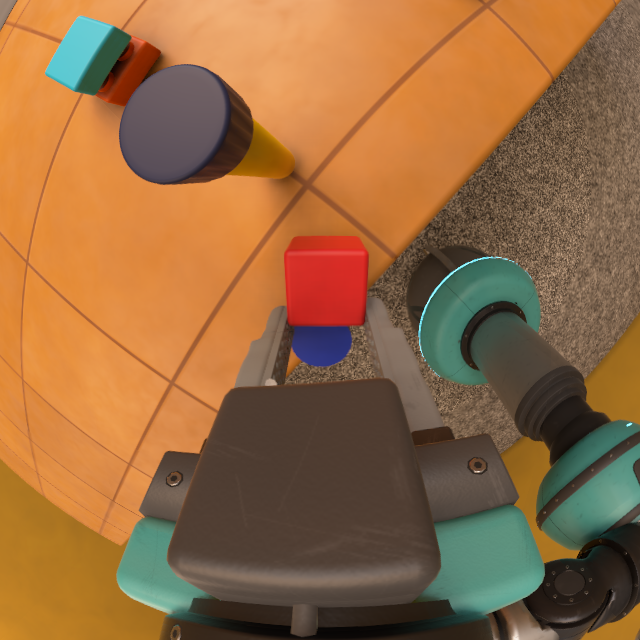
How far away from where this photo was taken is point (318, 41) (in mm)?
136

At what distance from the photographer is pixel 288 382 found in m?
1.195

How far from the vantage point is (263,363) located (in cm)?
11.4

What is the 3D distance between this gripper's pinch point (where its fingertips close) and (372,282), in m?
0.065

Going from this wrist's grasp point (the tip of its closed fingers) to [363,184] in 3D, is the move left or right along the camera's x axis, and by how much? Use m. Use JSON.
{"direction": "right", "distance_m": 0.025}

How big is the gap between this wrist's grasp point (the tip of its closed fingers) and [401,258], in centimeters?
86.0

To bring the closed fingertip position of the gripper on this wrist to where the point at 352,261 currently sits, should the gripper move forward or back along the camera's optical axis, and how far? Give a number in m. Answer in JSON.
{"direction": "back", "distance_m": 0.035}

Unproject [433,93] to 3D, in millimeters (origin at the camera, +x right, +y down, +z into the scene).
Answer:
(78, -156, 151)

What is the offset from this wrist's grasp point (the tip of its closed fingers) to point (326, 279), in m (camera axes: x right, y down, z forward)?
(-0.001, -0.016, -0.031)

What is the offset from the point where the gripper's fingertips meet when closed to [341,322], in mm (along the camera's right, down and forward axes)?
(6, 4, -21)

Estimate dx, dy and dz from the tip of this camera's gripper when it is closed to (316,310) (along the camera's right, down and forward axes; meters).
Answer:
(-0.006, -0.002, -0.024)

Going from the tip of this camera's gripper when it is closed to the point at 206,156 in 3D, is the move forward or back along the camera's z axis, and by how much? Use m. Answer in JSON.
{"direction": "back", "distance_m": 0.122}

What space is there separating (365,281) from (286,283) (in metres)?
0.038

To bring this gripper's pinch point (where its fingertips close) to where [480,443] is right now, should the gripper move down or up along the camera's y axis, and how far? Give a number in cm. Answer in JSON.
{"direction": "down", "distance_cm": 3.1}

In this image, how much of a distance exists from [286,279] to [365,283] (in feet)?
0.123

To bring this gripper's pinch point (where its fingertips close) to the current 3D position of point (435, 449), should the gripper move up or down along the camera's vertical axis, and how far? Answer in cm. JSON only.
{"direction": "down", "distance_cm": 3.1}

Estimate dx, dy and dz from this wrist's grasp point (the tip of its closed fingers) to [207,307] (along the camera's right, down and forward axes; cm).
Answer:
(-9.5, -0.7, 5.7)

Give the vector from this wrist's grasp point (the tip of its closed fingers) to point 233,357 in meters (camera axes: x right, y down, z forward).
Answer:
(-0.079, 0.035, 0.077)

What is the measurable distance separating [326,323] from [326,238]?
0.047m

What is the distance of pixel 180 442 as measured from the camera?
0.995ft
